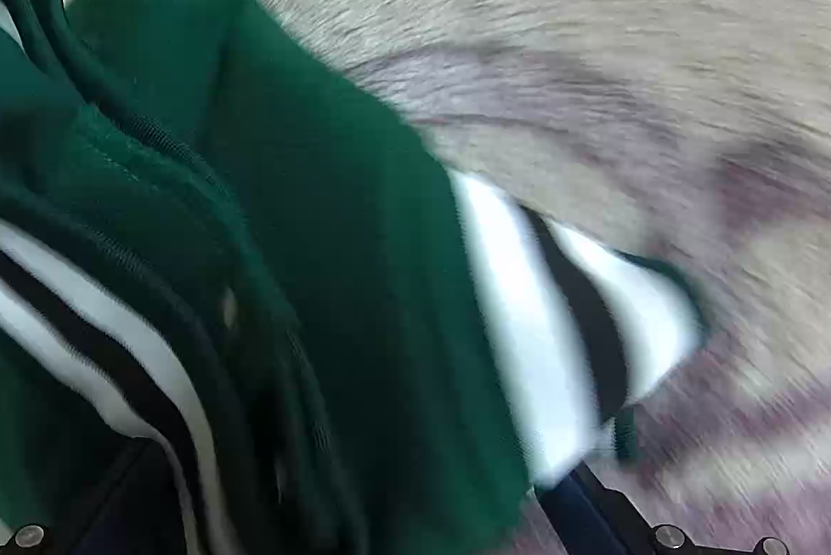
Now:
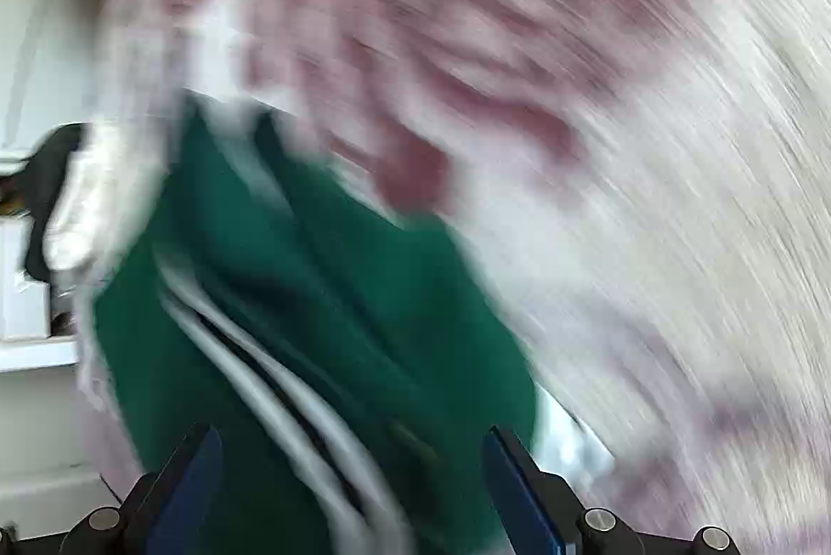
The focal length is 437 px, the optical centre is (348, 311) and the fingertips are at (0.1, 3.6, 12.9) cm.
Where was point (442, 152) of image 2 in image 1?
out of view
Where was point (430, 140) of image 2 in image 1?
out of view
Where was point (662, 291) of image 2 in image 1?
[584, 21]
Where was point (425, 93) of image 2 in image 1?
out of view
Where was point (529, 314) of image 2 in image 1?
[394, 91]
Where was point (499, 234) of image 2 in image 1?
[331, 8]
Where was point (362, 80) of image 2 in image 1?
out of view
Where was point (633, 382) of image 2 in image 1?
[582, 151]
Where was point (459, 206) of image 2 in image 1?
out of view
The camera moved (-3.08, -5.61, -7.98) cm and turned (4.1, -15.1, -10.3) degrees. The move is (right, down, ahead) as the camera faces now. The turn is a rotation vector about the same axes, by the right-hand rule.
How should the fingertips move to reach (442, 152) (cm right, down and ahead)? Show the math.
Match in image 1: out of view, so can't triangulate
Estimated depth ≈ 23.0 cm
Right of the camera ≈ 5.3 cm
Down from the camera ≈ -8.9 cm
From the fingertips = (right, down, depth) − fingertips = (5.3, -8.9, 23.0) − (0.1, 3.6, 12.9) = (5.2, -12.5, 10.1) cm
Is that point where the fingertips would close? no
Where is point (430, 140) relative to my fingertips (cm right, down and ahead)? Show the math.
Match in image 1: out of view, so can't triangulate
Estimated depth ≈ 23.4 cm
Right of the camera ≈ 4.7 cm
Down from the camera ≈ -9.8 cm
From the fingertips = (right, down, depth) − fingertips = (4.7, -9.8, 23.4) − (0.1, 3.6, 12.9) = (4.6, -13.4, 10.5) cm
Is that point where the fingertips would close? no
